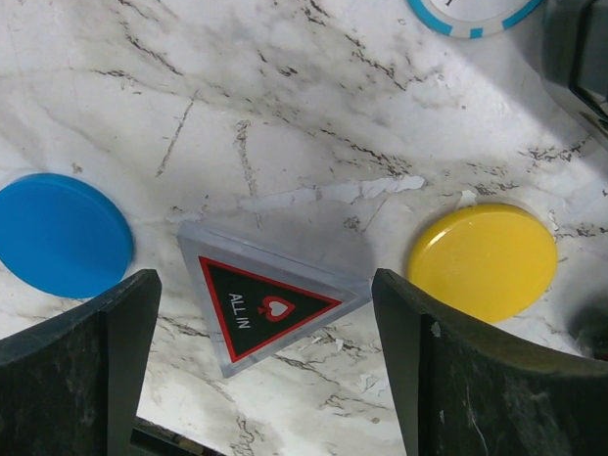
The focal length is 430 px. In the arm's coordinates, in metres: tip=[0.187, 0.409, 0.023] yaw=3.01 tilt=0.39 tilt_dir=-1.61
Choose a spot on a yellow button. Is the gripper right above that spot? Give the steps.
Yellow button: pixel (483, 257)
Spot straight below the gripper: (268, 269)
Error right in the image ≈ 0.075 m
Error up in the image ≈ 0.007 m
Image right, in the arm's axes = (cos(yaw), sin(yaw)) = (cos(3.01), sin(3.01)) = (-0.991, 0.131)
Image up, in the arm's axes = (-sin(yaw), cos(yaw)) = (-0.131, -0.991)
Move = error right · image right + error up · image up = 0.075 · (-0.991, 0.131) + 0.007 · (-0.131, -0.991) = (-0.075, 0.003) m
Target = tip + move = (0.187, 0.409) + (-0.075, 0.003) = (0.112, 0.412) m
Distance to move = √((-0.075)² + 0.003²) = 0.075 m
Lined up (within 0.02 m)? 0.075 ≥ 0.02, so no
